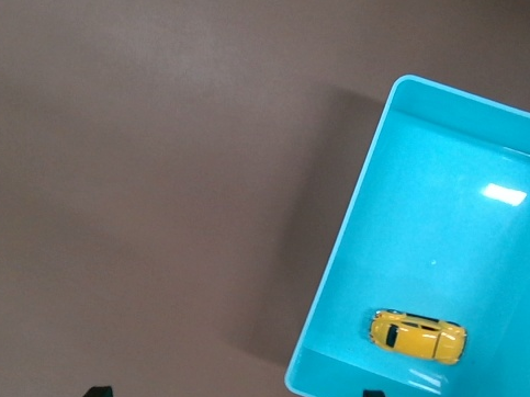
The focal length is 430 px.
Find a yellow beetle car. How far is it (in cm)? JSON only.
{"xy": [409, 333], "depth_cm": 46.8}
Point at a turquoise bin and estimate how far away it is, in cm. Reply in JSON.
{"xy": [480, 226], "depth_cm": 47.8}
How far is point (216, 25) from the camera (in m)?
0.481
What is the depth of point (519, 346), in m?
0.449
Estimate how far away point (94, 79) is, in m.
0.505
